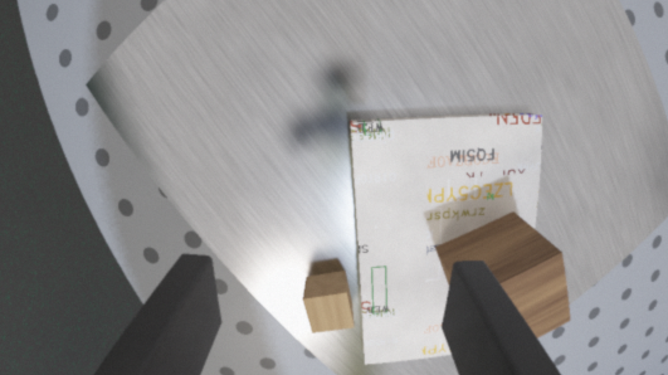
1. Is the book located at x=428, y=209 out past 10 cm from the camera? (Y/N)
Y
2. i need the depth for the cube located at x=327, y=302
21.7 cm
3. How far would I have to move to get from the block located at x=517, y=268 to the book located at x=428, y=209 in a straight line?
6.6 cm
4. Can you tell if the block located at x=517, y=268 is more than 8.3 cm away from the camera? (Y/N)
Y
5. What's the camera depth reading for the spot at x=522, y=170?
20.8 cm
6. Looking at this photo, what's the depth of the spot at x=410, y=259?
22.5 cm
